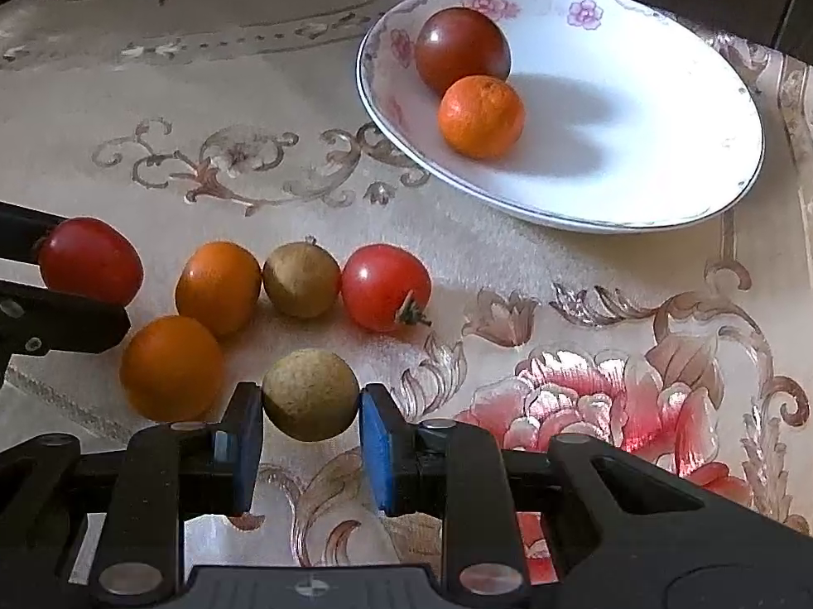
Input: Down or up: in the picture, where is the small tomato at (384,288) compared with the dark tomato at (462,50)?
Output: down
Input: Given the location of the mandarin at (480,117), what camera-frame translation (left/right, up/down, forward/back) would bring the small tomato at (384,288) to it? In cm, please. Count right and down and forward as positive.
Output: 4.2, -6.4, 3.6
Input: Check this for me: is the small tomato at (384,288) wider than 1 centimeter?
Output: Yep.
